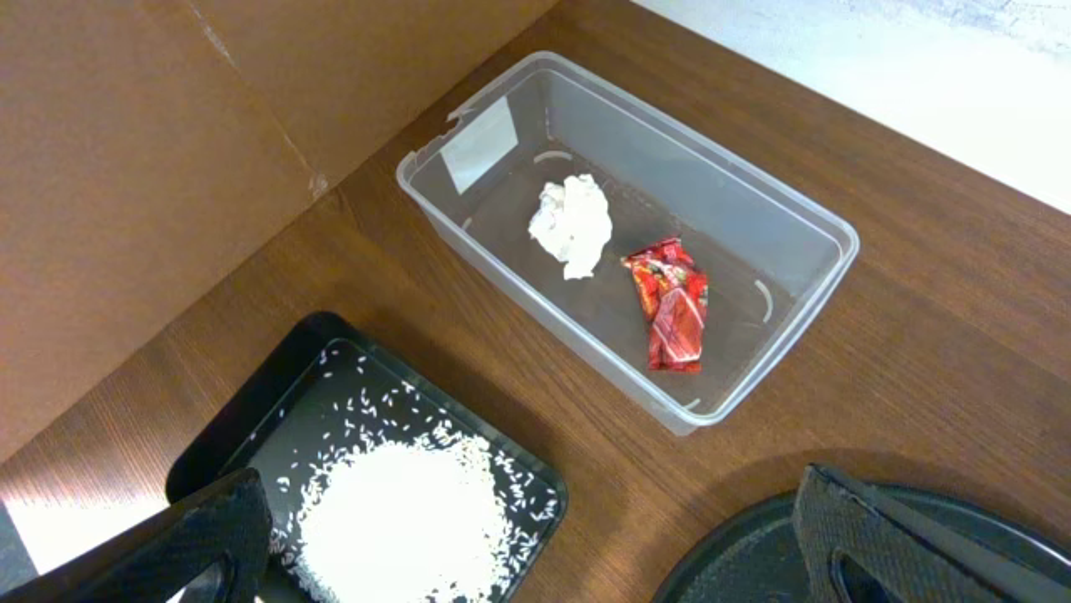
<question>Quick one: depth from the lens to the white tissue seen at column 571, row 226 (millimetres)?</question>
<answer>483 millimetres.</answer>
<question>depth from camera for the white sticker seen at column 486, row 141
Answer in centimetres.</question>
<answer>50.7 centimetres.</answer>
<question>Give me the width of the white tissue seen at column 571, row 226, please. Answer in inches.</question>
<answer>2.7 inches.</answer>
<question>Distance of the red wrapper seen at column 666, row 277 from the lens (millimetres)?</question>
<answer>442 millimetres.</answer>
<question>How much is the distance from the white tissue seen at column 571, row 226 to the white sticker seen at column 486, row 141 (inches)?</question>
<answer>4.6 inches.</answer>
